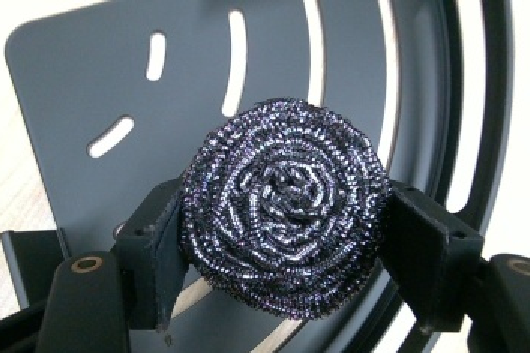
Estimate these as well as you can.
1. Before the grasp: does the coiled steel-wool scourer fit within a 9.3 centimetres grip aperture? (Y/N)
Y
